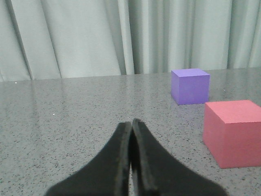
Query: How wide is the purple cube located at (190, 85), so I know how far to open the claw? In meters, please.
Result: The purple cube located at (190, 85): about 0.081 m.
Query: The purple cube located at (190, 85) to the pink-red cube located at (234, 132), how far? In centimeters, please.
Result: My estimate is 18.5 cm.
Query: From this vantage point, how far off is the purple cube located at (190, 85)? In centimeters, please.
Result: It's 39.4 cm away.
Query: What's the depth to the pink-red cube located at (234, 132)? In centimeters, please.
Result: 21.7 cm, roughly.
